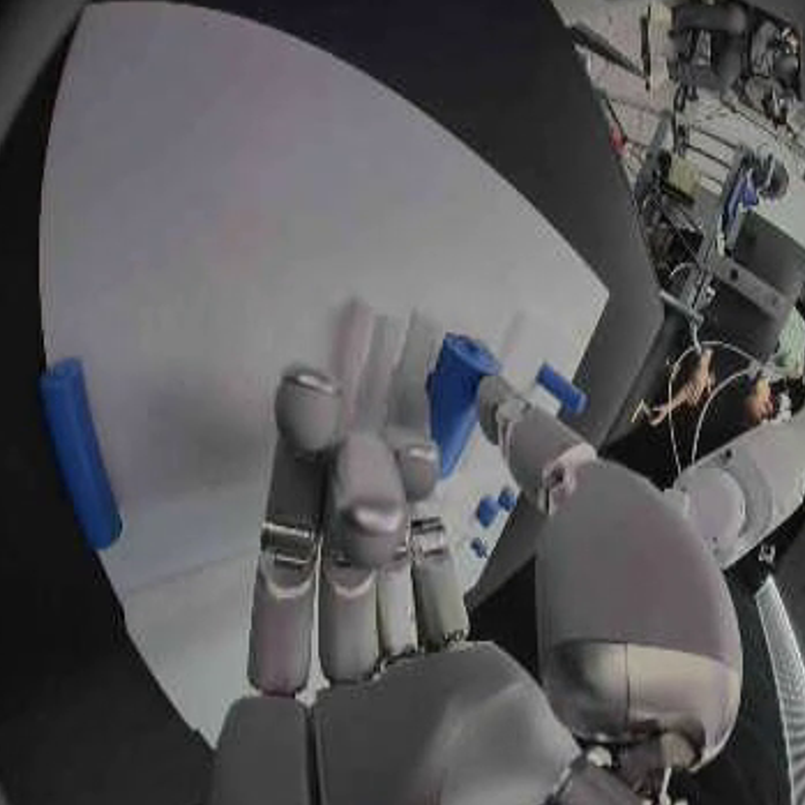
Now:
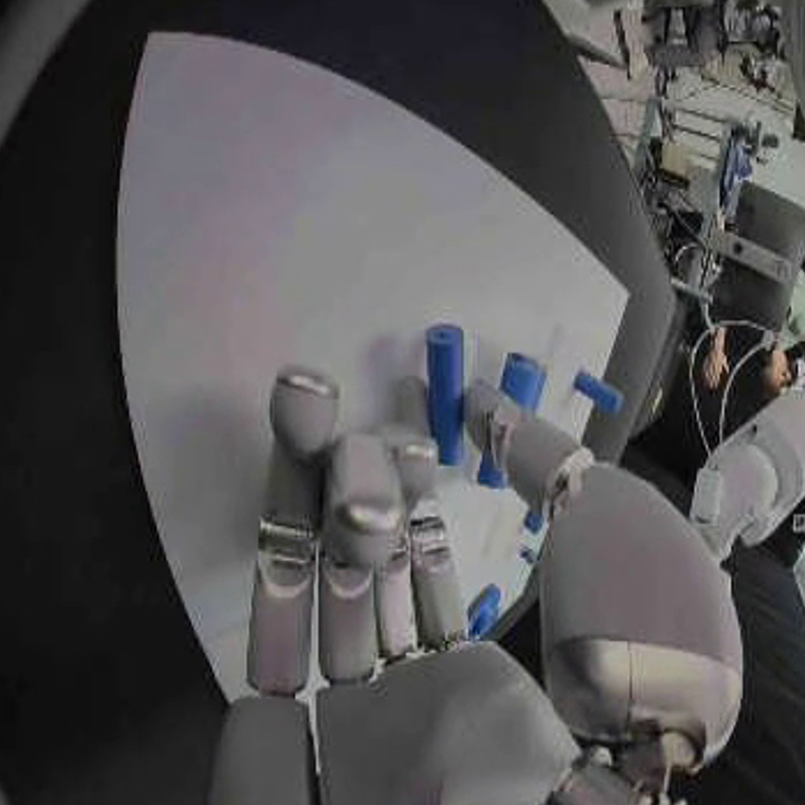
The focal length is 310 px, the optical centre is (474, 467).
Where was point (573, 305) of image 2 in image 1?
[542, 299]
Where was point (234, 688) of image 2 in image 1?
[159, 645]
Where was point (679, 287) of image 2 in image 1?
[668, 301]
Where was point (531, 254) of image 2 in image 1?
[495, 237]
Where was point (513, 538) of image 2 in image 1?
[464, 530]
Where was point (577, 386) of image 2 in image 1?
[540, 381]
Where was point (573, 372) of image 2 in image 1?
[535, 366]
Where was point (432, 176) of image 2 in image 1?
[380, 140]
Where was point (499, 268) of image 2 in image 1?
[454, 247]
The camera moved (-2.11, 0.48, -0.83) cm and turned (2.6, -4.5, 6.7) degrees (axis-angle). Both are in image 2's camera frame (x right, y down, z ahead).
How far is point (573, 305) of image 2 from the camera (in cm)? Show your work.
Match in image 1: (542, 299)
Lens distortion: too large to triangulate
Depth ~ 21.9 cm
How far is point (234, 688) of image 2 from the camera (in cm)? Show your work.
Match in image 1: (159, 645)
Lens distortion: too large to triangulate
Depth ~ 11.8 cm
